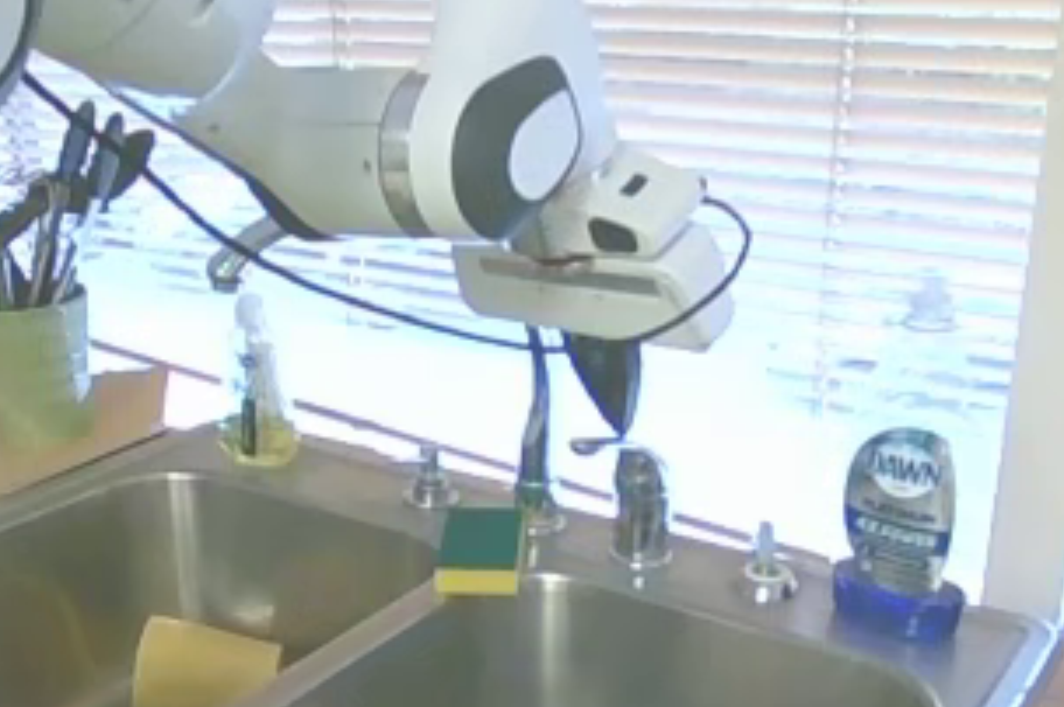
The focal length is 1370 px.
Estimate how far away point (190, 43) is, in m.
0.54
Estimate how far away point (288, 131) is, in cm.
74.9
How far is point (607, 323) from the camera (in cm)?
88.2
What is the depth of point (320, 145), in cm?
74.6
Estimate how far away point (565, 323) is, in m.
0.91
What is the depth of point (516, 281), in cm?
90.9
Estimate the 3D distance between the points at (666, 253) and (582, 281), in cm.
7.7
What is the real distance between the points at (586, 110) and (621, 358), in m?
0.18
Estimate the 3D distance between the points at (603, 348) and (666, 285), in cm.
10.3
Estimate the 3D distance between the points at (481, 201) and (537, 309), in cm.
20.7
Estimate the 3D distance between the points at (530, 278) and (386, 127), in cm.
20.2
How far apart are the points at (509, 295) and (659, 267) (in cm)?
14.4
